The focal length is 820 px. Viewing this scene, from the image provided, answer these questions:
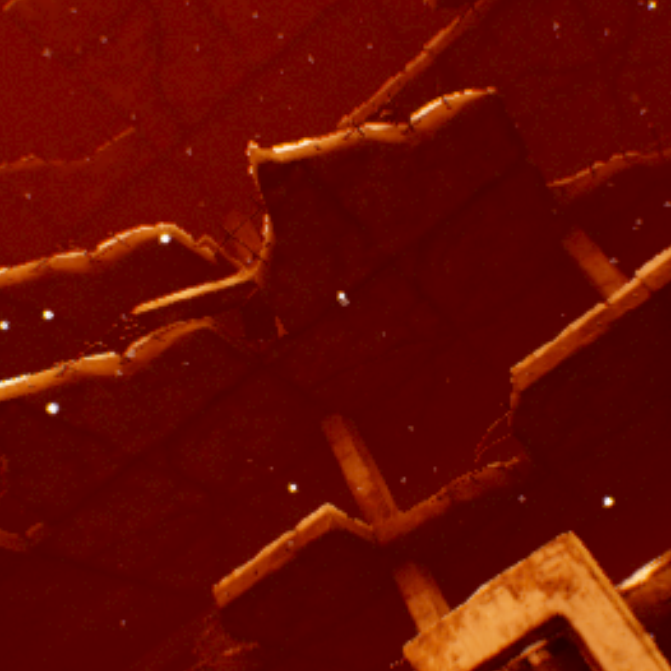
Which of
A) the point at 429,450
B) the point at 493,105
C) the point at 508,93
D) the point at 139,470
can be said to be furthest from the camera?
the point at 429,450

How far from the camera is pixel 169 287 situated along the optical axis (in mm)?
14035

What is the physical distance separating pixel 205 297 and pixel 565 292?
633 cm

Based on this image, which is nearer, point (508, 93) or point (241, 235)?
point (508, 93)

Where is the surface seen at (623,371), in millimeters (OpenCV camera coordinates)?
(3883, 495, 10743)

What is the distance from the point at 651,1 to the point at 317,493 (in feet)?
35.3

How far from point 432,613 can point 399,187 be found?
5.99m

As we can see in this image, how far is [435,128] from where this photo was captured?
10617 millimetres

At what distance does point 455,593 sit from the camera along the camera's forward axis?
13731 millimetres

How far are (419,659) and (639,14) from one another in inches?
492

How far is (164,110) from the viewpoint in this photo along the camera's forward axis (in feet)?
51.6

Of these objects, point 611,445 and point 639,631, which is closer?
point 639,631

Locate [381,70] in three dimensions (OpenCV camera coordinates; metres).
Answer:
(0.98, -5.37, 16.83)

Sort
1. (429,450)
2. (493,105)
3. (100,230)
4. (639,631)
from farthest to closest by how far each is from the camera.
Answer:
(100,230) > (429,450) > (493,105) > (639,631)

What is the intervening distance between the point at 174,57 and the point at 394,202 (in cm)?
628

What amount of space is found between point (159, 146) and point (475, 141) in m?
7.50

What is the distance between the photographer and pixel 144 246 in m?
13.0

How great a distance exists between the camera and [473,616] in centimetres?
606

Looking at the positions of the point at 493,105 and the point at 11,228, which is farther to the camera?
the point at 11,228

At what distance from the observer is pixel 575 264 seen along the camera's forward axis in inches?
510

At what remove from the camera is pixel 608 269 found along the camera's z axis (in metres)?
12.4

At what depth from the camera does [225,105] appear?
52.9ft

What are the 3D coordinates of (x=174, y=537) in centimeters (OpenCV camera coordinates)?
(-286, 366, 1474)
